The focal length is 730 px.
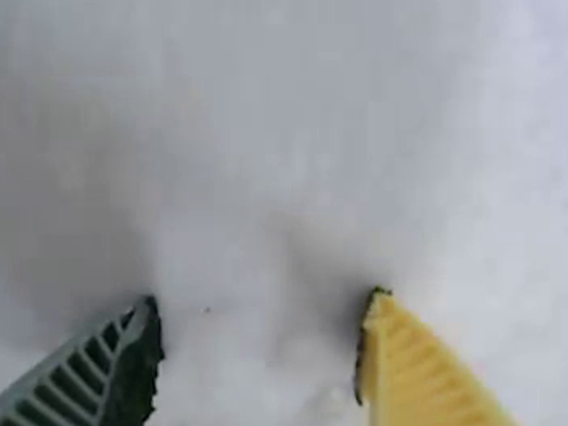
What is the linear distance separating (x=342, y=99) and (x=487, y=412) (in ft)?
0.181

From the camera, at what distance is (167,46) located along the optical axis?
0.121 metres

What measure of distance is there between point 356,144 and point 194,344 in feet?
0.165

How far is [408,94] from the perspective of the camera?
128mm

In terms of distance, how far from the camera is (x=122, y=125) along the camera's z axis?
0.415ft

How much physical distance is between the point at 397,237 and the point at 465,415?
43 millimetres

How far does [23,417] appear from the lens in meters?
0.094

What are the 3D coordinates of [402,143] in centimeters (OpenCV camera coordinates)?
(2.1, -1.2, 13.1)

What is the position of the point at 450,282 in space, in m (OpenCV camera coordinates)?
(0.032, 0.013, 0.143)

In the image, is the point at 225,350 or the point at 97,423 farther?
the point at 225,350

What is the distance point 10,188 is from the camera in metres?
0.130

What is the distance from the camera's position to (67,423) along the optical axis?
95 mm

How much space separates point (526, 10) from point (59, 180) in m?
0.086

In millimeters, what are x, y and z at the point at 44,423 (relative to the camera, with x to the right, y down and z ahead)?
(-32, 28, 95)

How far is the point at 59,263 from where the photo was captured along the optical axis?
5.36 inches

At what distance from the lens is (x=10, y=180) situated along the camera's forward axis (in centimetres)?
13.0

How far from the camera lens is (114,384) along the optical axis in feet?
0.346

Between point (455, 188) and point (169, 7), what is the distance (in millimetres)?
60

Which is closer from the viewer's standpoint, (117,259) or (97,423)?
(97,423)

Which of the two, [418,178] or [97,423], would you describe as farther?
[418,178]
